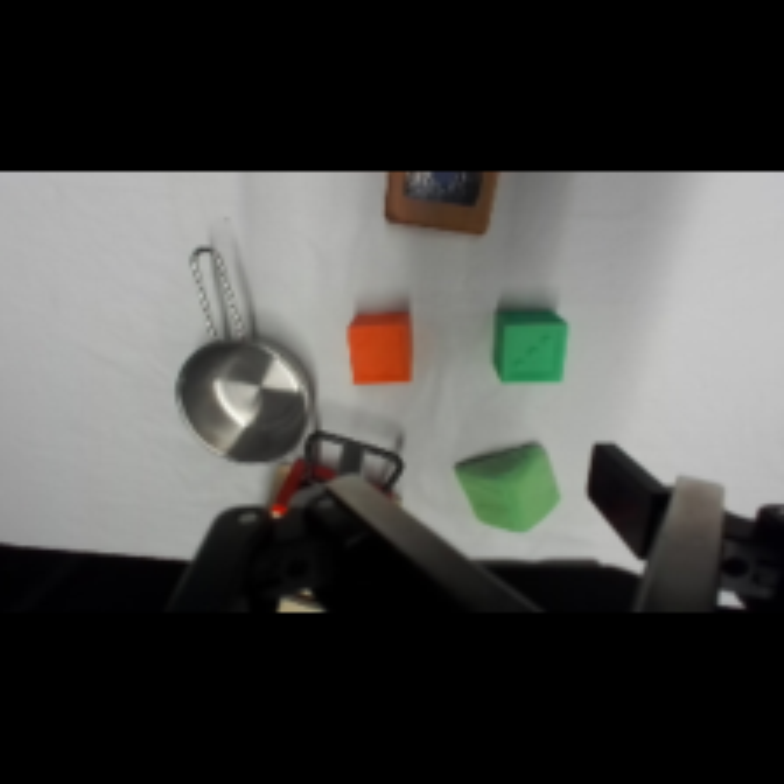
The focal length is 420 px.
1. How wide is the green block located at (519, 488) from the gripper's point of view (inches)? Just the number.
4
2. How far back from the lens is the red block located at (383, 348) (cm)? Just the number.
39
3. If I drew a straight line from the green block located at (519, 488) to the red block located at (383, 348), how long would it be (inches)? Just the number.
8
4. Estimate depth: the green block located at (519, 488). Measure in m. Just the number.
0.44
